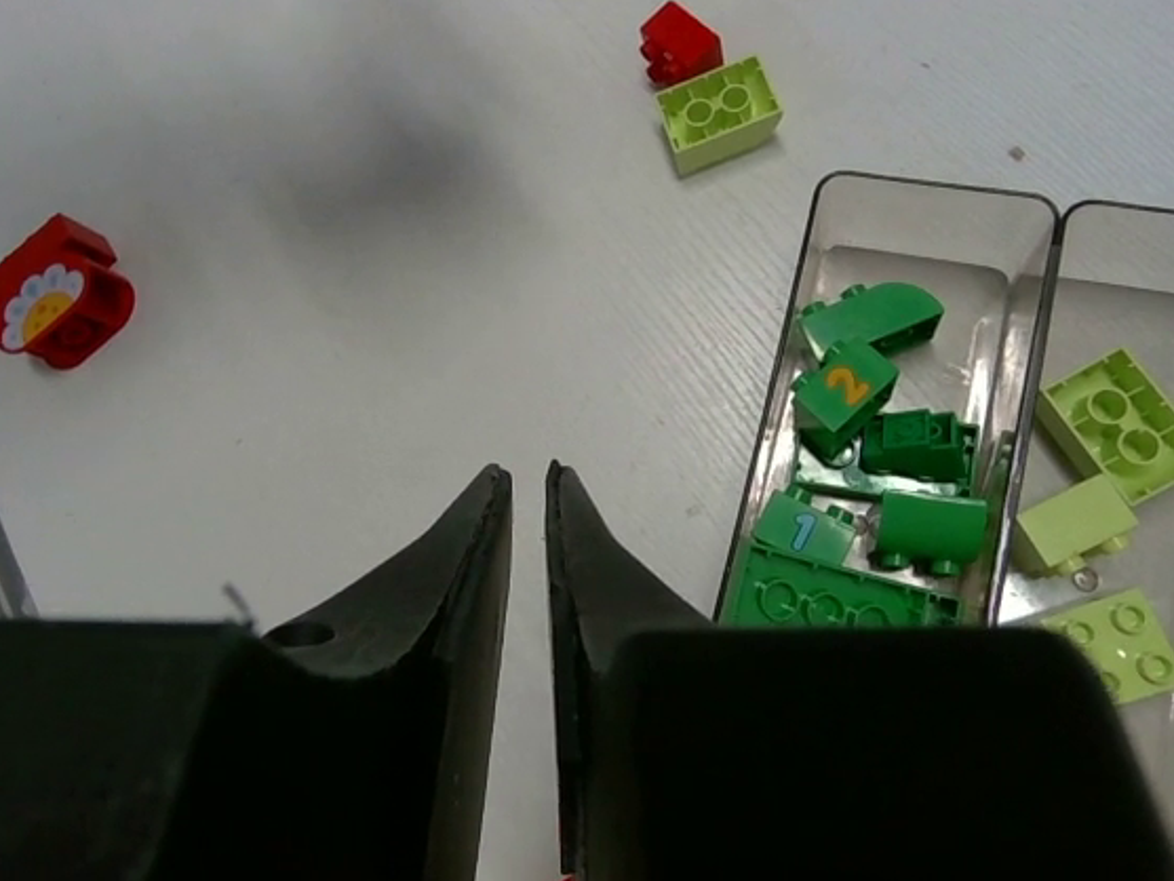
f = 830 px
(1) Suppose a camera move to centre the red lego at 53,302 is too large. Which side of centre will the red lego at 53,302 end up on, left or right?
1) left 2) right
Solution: 2)
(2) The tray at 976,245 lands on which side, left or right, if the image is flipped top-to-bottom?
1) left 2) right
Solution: 2)
